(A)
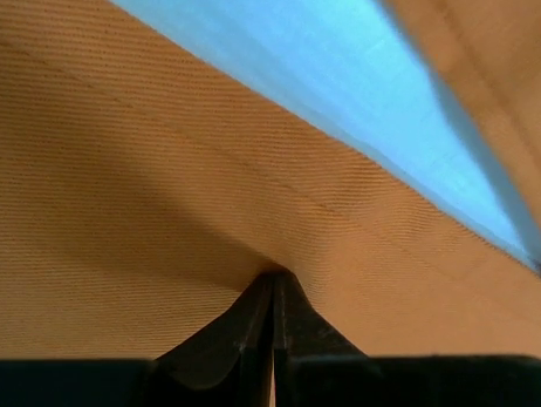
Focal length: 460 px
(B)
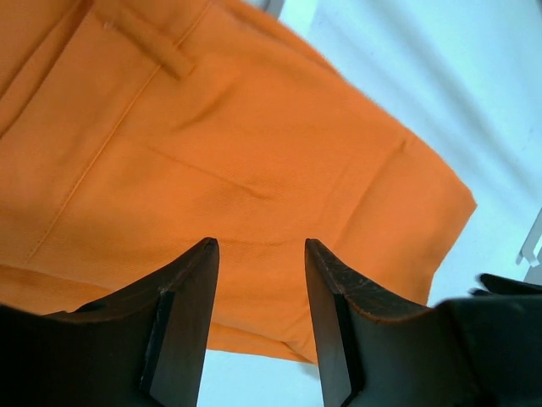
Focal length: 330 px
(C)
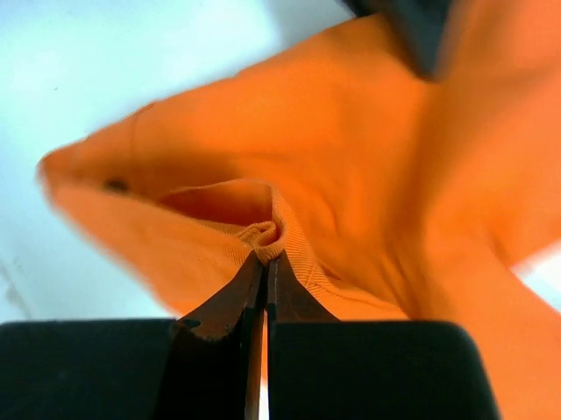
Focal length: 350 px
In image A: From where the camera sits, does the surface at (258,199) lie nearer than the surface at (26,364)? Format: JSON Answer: {"value": false}
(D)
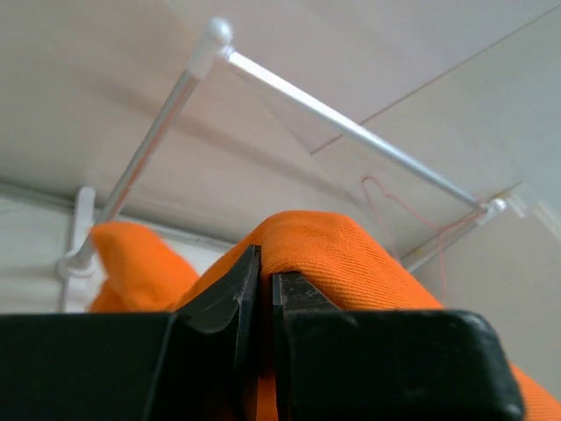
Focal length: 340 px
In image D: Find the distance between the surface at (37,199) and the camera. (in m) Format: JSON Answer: {"value_m": 0.633}
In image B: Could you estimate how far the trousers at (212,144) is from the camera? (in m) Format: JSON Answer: {"value_m": 0.225}
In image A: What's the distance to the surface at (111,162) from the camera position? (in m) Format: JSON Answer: {"value_m": 0.109}
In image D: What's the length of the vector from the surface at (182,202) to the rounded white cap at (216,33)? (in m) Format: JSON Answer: {"value_m": 0.480}
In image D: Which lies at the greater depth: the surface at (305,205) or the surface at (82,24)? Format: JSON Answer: {"value": "surface at (305,205)"}
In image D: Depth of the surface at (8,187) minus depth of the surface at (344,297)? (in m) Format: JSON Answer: {"value_m": 0.508}
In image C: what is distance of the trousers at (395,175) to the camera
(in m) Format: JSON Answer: {"value_m": 0.247}
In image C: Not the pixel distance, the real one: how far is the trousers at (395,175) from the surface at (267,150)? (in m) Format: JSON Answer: {"value_m": 0.093}
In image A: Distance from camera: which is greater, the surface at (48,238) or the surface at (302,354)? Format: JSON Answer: {"value": "surface at (48,238)"}
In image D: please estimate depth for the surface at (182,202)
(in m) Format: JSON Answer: {"value_m": 0.787}
